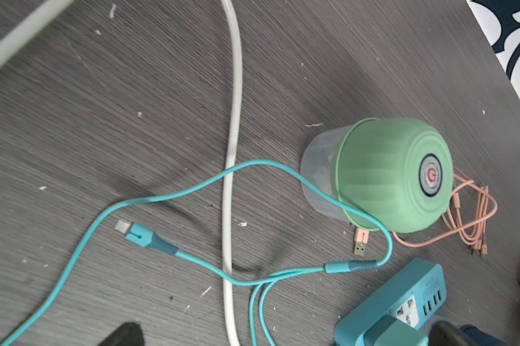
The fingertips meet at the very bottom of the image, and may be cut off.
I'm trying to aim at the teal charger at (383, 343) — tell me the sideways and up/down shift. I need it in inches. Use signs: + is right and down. (+3.8, +6.7)
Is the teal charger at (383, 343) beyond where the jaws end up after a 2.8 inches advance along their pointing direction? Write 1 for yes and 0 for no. 1
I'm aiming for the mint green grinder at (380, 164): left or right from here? right
